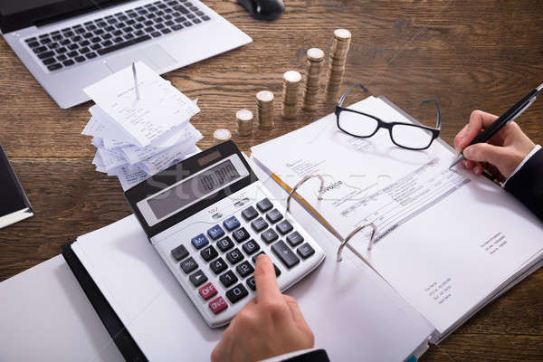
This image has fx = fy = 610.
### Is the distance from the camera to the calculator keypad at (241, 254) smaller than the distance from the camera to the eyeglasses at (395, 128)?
yes

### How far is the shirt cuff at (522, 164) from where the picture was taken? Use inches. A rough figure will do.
about 28 inches

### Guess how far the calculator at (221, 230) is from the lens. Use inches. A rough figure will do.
about 25 inches

